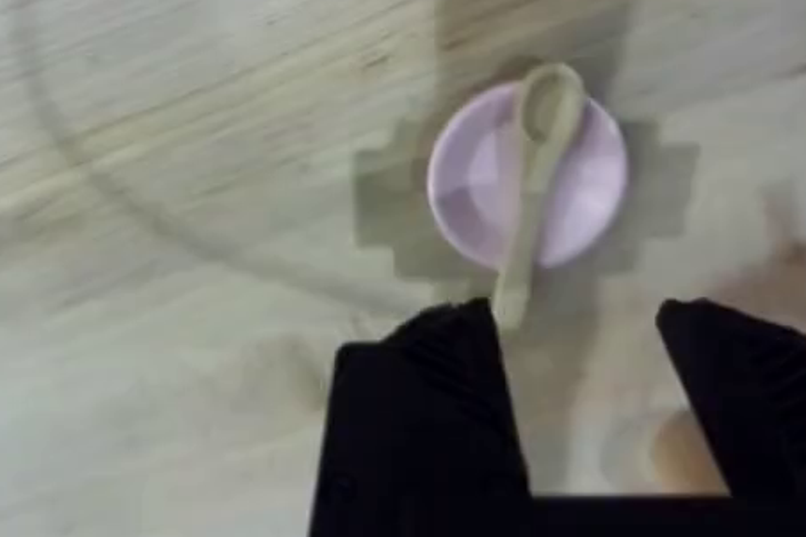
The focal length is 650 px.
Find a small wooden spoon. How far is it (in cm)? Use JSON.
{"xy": [550, 95], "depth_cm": 24.0}
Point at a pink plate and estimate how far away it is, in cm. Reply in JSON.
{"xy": [475, 164], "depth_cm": 25.9}
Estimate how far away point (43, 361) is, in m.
0.29
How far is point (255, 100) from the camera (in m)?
0.24
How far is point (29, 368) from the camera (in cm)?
29.0
